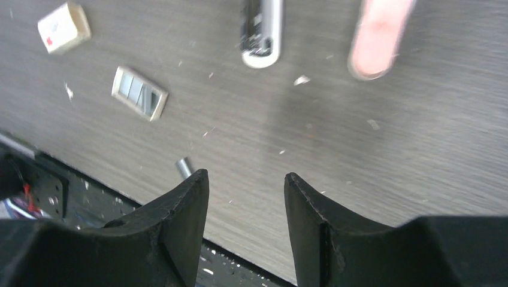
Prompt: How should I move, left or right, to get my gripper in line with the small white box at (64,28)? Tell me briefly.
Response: Left, I think.

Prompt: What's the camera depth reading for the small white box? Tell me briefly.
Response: Around 26.6 centimetres.

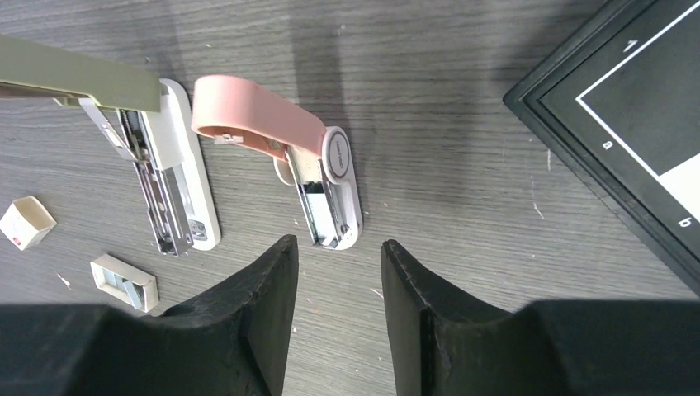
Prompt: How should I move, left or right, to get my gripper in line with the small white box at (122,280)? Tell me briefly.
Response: Left, I think.

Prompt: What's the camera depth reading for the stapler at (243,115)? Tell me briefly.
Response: Around 10.7 centimetres.

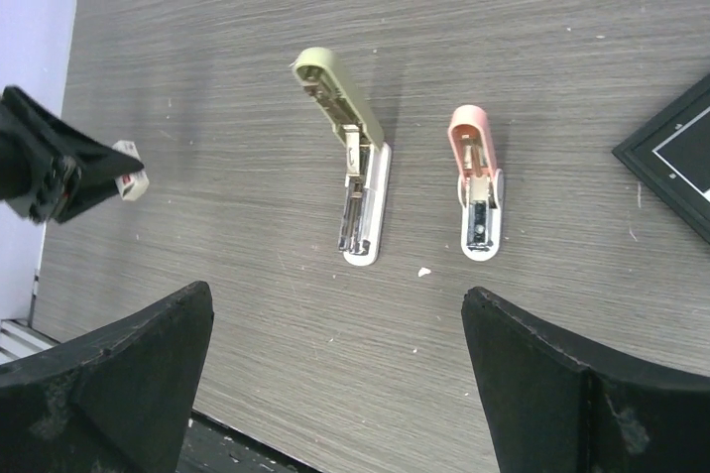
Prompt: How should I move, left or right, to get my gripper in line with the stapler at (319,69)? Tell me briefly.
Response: Left, I think.

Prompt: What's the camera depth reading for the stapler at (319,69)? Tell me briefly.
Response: Around 26.9 centimetres.

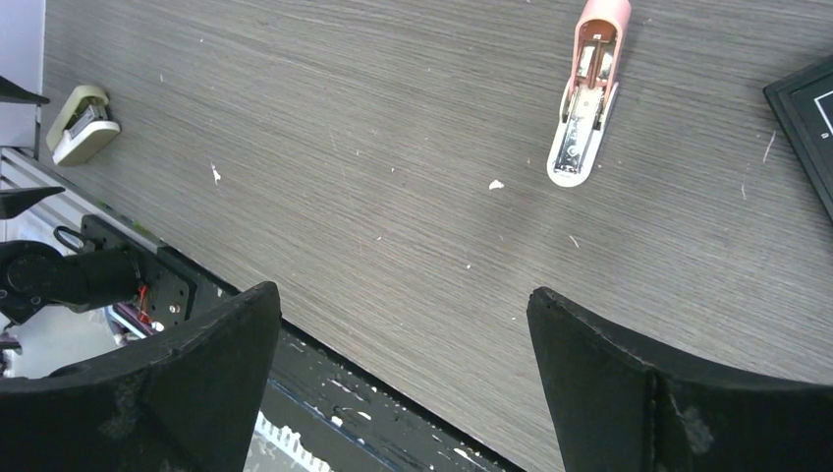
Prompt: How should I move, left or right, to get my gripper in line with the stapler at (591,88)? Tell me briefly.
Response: Right, I think.

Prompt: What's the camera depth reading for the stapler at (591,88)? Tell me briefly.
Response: Around 23.7 centimetres.

